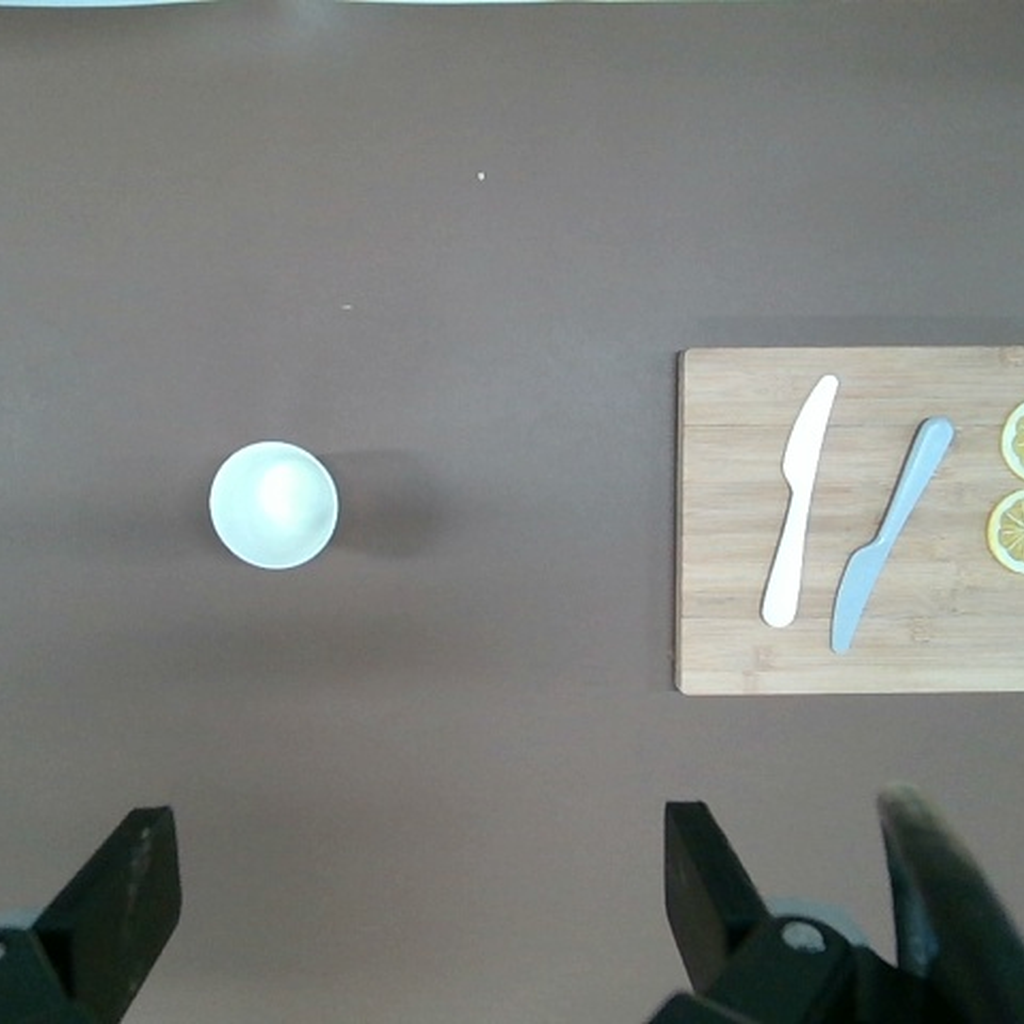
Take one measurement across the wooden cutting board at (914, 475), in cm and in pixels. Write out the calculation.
Physical size ≈ 23.4 cm
Edges: (914, 348), (914, 690)
Size in pixels = 690 - 348 = 342 px
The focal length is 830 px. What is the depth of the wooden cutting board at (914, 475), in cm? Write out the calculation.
Depth = focal length · physical size / size in pixels = 830 · 23.4 / 342 = 56.8 cm
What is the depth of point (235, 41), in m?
0.550
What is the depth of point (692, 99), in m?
0.551
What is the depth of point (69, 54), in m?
0.551
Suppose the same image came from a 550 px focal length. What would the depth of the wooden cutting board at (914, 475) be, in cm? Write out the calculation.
Depth = focal length · physical size / size in pixels = 550 · 23.4 / 342 = 37.6 cm
